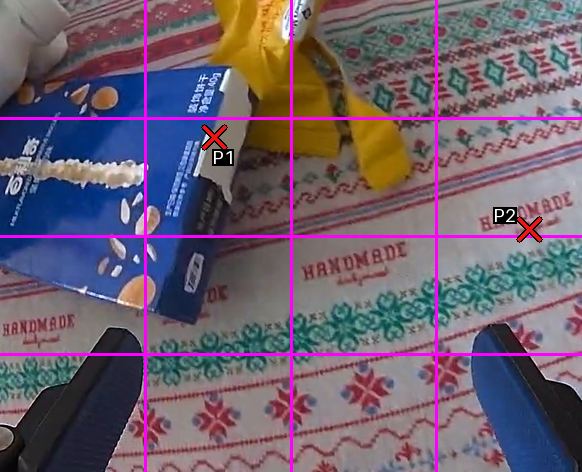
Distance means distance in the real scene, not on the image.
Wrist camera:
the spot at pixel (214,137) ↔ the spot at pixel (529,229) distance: 0.122 metres
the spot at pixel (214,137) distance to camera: 0.159 metres
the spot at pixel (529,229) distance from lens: 0.170 metres
